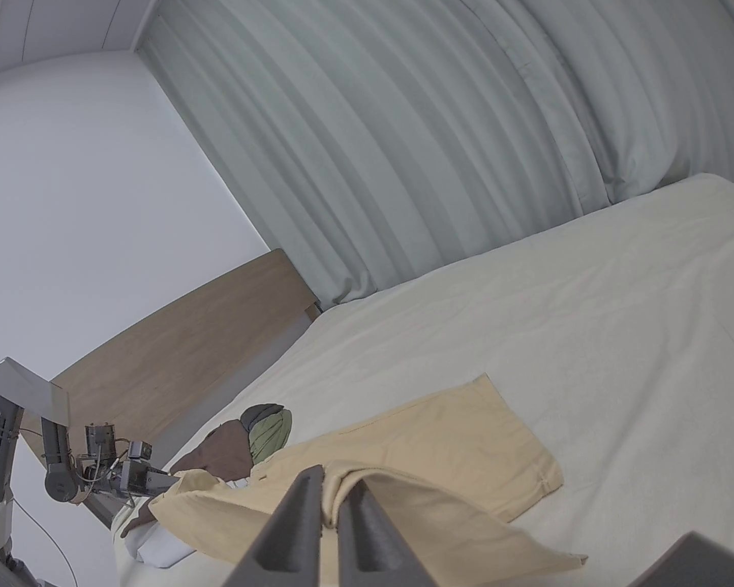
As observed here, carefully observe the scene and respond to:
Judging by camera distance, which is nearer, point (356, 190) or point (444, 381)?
point (444, 381)

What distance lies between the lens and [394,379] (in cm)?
54.6

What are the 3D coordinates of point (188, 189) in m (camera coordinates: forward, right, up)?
(1.230, -0.961, 0.614)

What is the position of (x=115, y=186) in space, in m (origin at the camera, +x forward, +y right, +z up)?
(0.912, -1.197, 0.584)

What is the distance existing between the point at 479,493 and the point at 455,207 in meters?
1.05

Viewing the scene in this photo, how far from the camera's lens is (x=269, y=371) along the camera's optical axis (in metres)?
1.02

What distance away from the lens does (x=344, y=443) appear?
0.39m

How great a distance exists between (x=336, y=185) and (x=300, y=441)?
1121 mm

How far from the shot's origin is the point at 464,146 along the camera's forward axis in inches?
37.12

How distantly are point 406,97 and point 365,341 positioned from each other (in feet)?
3.13

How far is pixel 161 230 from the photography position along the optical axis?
105.5 centimetres

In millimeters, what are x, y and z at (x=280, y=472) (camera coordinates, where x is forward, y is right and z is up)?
(370, -142, -304)

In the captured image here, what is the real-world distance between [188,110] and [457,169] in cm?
157.9

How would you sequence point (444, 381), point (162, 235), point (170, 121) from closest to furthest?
point (444, 381), point (162, 235), point (170, 121)

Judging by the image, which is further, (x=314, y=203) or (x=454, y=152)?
(x=314, y=203)

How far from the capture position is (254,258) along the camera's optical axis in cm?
142.8

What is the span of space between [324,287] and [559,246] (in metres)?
1.11

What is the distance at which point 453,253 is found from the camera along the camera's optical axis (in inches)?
46.23

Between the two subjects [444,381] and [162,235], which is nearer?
[444,381]

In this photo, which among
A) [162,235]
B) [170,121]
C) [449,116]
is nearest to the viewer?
[449,116]

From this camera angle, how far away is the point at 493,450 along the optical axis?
264 mm

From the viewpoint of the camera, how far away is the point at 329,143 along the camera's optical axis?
3.777 feet

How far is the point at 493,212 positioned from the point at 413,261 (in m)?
0.41
